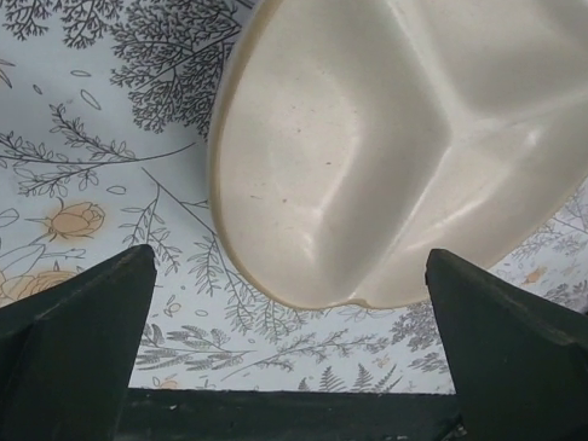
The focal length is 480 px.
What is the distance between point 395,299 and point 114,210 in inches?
5.77

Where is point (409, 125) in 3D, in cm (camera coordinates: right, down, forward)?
(4.7, -3.9, 19.0)

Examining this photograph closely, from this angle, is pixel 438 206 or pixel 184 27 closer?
pixel 184 27

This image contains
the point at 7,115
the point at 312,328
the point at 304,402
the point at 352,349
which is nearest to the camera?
the point at 7,115

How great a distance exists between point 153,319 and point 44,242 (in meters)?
0.07

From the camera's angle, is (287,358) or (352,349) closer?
(287,358)

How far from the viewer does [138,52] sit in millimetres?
156

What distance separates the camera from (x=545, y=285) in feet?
1.36

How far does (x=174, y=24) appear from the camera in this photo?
0.508 ft

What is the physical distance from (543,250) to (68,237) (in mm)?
340

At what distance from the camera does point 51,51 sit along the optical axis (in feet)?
0.48

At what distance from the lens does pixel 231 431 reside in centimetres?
34.5

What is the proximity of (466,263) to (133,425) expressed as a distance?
0.814 feet

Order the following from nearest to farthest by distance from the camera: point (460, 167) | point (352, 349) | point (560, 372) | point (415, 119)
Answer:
point (560, 372)
point (415, 119)
point (460, 167)
point (352, 349)

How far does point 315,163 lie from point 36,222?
11.2cm

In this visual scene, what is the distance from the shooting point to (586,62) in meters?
0.21

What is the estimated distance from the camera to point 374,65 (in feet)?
0.54

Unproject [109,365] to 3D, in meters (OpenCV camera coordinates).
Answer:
(-0.044, 0.034, 0.114)

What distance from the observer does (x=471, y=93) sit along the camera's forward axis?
0.609 feet

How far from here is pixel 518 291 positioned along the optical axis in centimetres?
10.3

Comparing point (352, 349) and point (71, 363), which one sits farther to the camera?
point (352, 349)

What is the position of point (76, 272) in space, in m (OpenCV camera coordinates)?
(-0.092, 0.022, 0.202)

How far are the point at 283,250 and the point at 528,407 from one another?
5.15 inches
